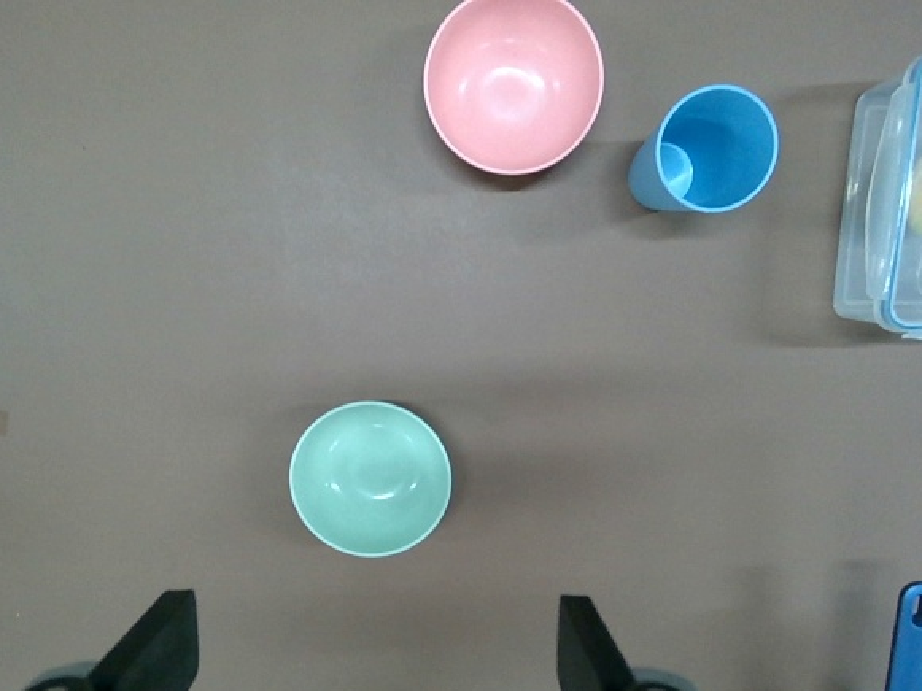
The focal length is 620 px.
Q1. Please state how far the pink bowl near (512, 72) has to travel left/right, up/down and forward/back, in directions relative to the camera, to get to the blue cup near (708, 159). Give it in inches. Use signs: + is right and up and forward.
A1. 6.1, -2.9, -0.2

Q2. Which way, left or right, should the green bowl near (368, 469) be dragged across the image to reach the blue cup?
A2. right

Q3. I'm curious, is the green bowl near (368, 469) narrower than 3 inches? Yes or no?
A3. No

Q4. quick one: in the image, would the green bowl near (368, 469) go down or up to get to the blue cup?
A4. up

